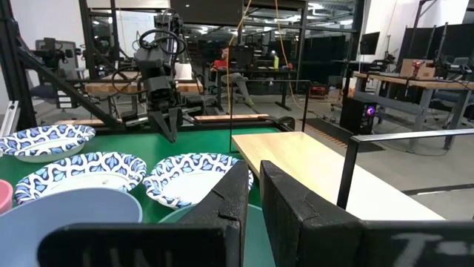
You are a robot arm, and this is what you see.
1. Measure the gap from the fingertips to the grey-blue bowl near column 91, row 205.
27.6 centimetres
2. Tool tip moves 10 centimetres along its heading. Still short of the blue-patterned white bowl near column 107, row 170 afterwards? Return a boolean.
true
3. The green bowl near column 259, row 255 closer than 10 centimetres to the fingertips? Return a boolean.
false
4. Is the blue-patterned white bowl near column 107, row 170 to the gripper's left or to its right?
left
